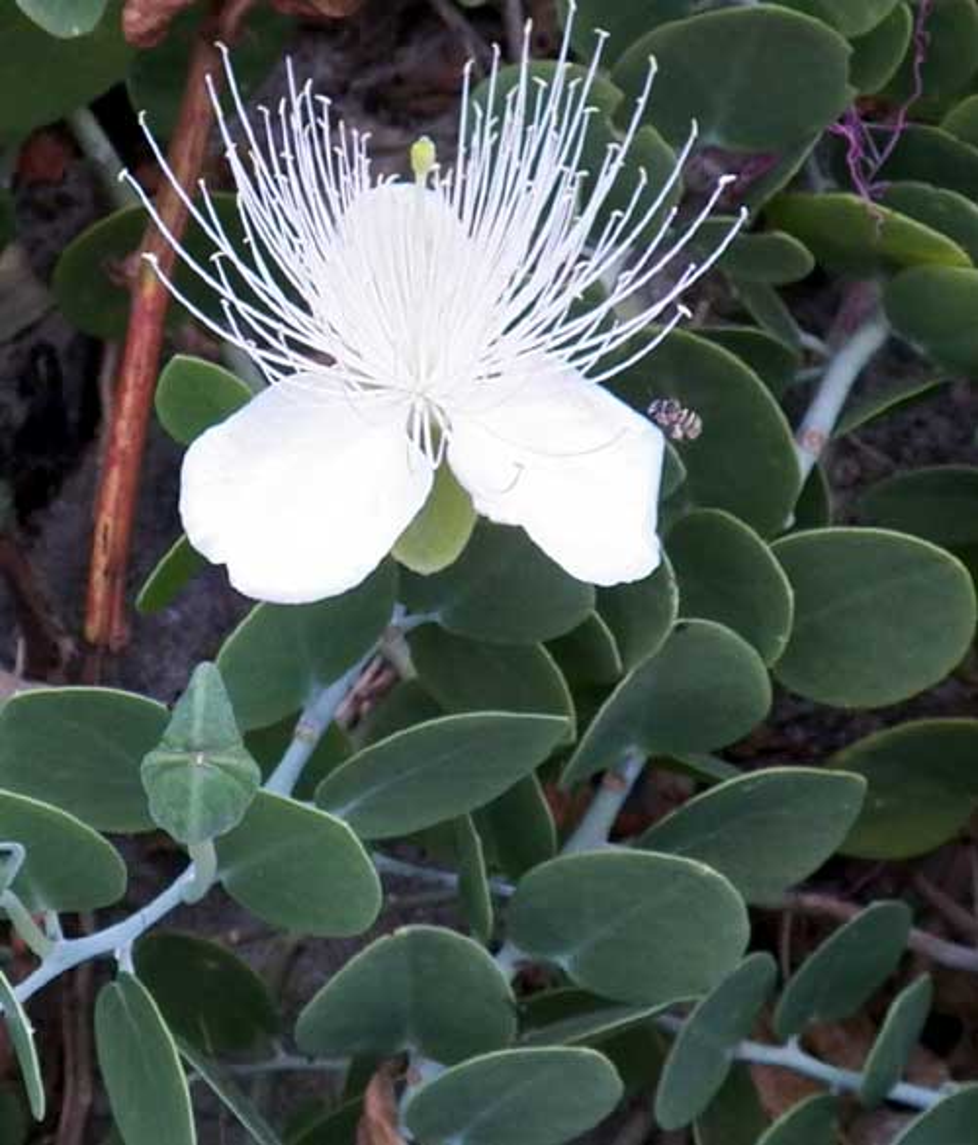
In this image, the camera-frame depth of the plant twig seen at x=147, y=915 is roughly 357 mm.
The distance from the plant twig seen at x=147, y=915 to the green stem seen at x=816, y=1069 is 89 mm.
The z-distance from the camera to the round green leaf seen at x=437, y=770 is 359 mm.
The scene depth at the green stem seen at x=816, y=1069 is 401 mm.
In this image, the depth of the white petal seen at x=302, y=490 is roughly 357 mm.
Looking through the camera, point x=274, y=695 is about 364 mm away.
